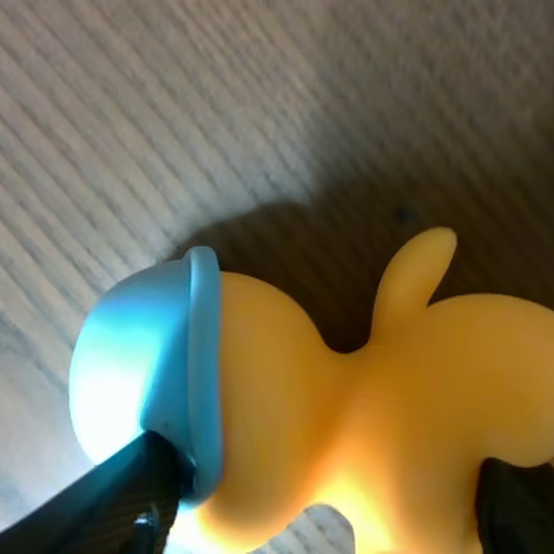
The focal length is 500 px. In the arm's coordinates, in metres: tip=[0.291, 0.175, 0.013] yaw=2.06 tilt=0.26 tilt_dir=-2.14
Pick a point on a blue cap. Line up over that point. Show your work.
Blue cap: at (146, 367)
Going straight down, the gripper lands at: (314, 454)
Offset right in the picture ~ -0.030 m
Offset up in the picture ~ 0.017 m
Picture right, in the arm's axes = (cos(yaw), sin(yaw)) = (cos(2.06), sin(2.06)) = (-0.470, 0.883)
Picture up, in the arm's axes = (-sin(yaw), cos(yaw)) = (-0.883, -0.470)
Move = offset right * picture right + offset up * picture up = -0.030 * (-0.470, 0.883) + 0.017 * (-0.883, -0.470) = (-0.001, -0.034) m
Target = tip + move = (0.291, 0.175) + (-0.001, -0.034) = (0.290, 0.141) m
Distance to move = sqrt((-0.001)**2 + (-0.034)**2) = 0.034 m
Already lined up (within 0.02 m)? 0.034 >= 0.02, so no
